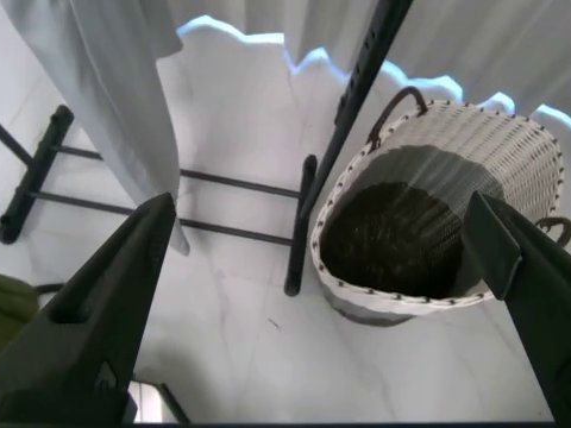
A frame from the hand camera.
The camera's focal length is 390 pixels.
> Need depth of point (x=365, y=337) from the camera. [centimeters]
95.3 cm
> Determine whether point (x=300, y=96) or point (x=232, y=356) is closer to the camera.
point (x=232, y=356)
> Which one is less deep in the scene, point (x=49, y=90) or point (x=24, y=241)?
point (x=24, y=241)
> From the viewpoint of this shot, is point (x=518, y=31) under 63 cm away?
no
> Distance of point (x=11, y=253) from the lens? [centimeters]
93.4 cm
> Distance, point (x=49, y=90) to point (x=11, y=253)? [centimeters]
49.4 cm
